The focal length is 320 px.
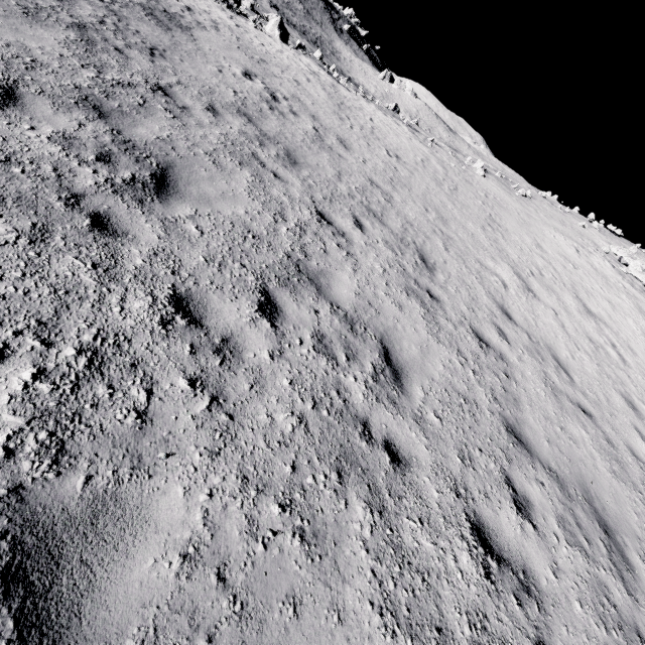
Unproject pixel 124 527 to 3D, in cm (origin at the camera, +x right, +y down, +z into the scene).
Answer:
(-126, 131, 206)

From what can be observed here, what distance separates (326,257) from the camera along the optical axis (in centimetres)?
568

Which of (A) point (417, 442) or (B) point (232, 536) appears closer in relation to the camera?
(B) point (232, 536)

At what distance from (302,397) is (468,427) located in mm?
2677

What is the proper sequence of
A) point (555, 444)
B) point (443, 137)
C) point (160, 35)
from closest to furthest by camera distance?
point (555, 444) < point (160, 35) < point (443, 137)

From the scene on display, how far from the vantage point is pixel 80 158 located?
157 inches

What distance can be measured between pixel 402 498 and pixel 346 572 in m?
1.00

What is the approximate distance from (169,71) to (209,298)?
23.1 feet

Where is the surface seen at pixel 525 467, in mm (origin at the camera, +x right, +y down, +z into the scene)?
(2984, 2125, 4738)

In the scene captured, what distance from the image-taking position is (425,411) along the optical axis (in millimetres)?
4402

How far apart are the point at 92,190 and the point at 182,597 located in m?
4.09

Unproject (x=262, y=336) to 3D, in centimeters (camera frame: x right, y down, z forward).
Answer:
(-69, 16, 374)

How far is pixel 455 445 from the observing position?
14.0 ft

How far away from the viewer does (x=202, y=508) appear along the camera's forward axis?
2.35m

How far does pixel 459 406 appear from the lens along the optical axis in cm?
486

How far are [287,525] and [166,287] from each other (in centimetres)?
257

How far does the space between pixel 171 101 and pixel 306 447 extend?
281 inches

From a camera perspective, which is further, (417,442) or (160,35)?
(160,35)

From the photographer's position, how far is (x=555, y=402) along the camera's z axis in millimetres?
6562

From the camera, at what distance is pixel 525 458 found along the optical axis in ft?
16.0

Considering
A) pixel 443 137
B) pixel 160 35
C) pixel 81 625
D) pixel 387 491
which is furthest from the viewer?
pixel 443 137

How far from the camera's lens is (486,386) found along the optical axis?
5.64 m

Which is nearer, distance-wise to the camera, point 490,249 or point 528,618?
point 528,618
